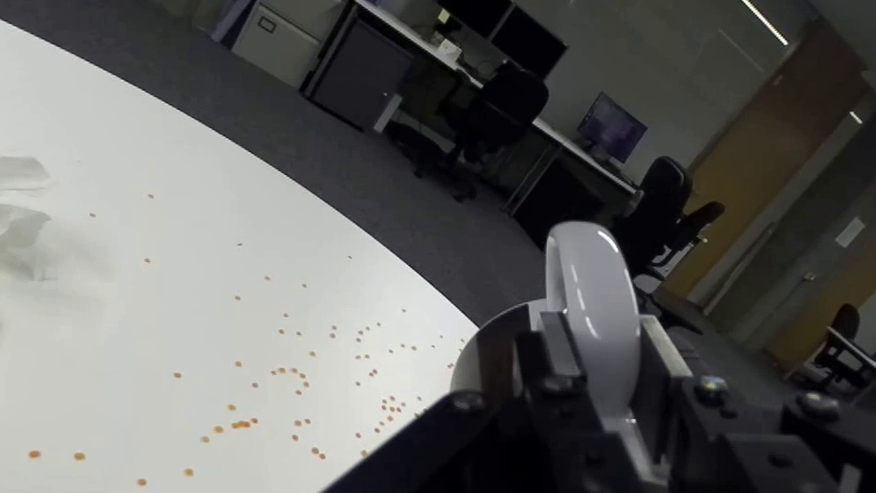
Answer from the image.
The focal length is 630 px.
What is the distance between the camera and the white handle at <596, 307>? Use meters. I'd say 0.16 meters.
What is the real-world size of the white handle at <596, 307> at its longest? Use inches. That's around 2 inches.
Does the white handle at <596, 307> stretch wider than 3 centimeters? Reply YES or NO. NO.
